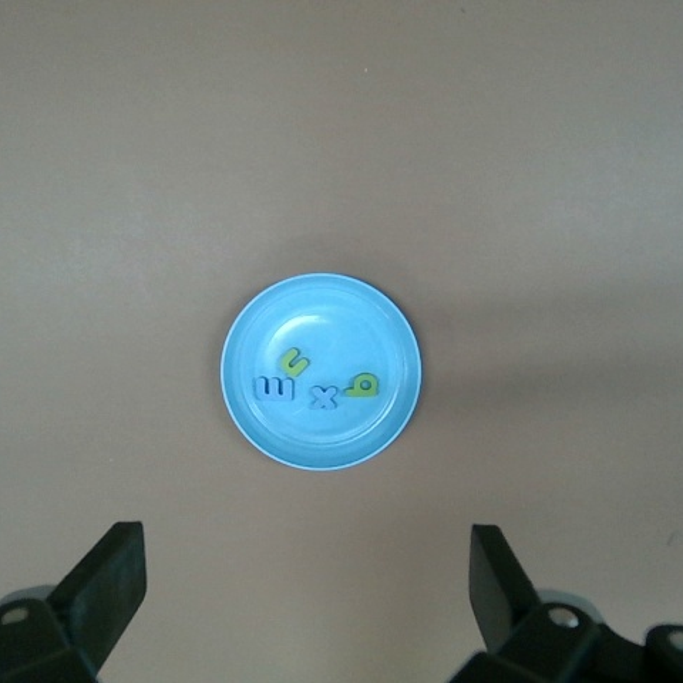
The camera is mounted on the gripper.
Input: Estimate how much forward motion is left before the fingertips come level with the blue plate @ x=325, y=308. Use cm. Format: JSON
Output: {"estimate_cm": 40.5}
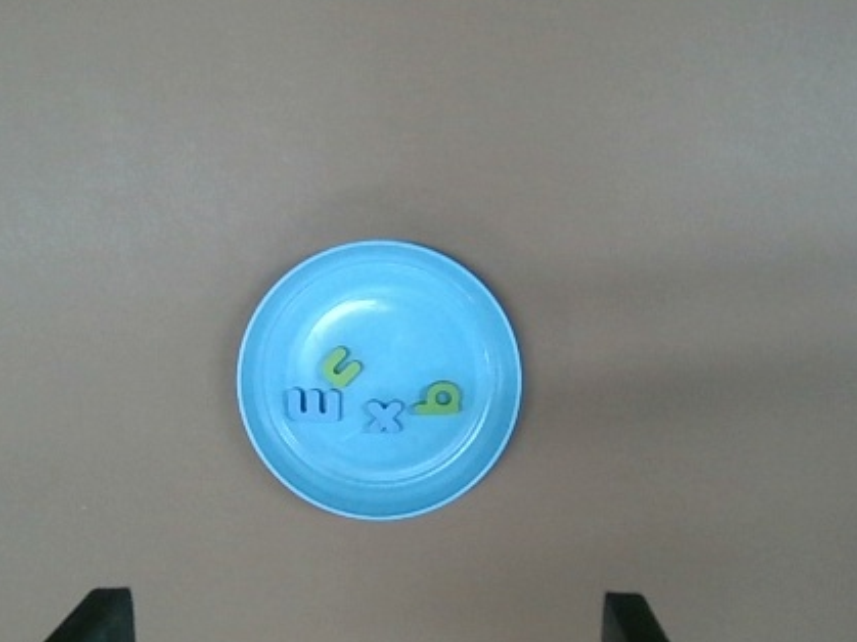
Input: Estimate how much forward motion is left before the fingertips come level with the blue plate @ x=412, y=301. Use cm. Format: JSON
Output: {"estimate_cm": 41.2}
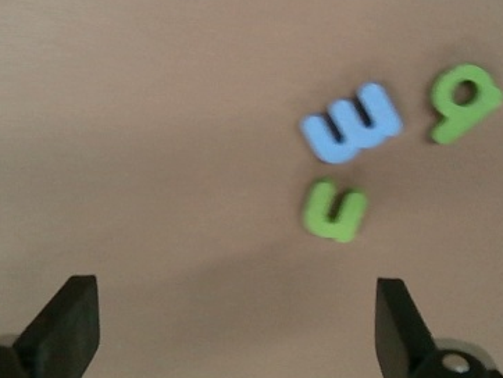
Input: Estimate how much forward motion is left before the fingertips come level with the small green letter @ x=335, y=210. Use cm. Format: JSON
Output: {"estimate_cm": 7.7}
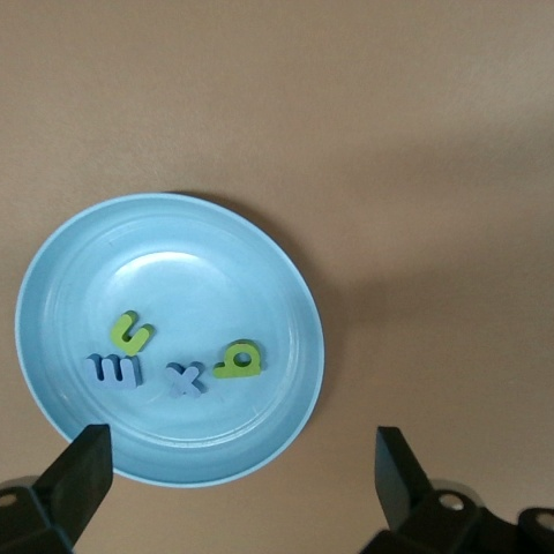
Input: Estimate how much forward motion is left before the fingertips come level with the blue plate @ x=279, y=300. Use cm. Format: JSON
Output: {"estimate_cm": 12.5}
